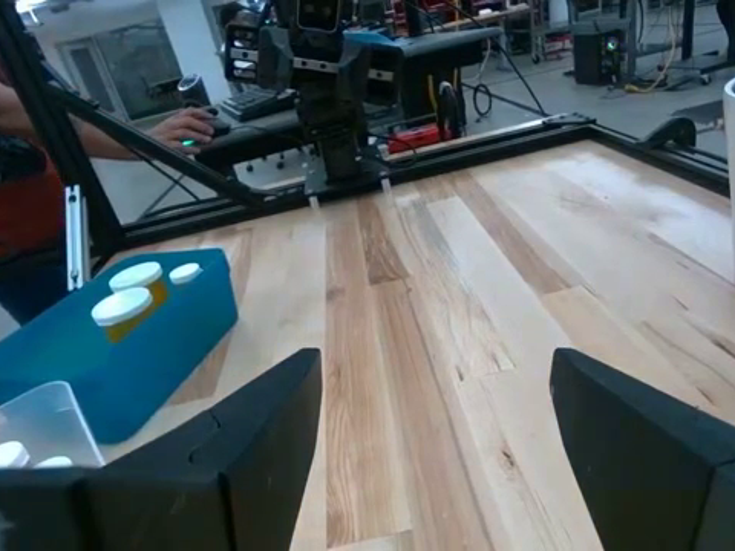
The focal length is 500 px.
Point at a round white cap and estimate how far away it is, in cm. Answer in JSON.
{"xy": [141, 274], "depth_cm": 44.0}
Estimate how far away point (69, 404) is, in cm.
31.6
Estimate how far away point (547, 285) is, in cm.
41.7
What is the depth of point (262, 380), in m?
0.089
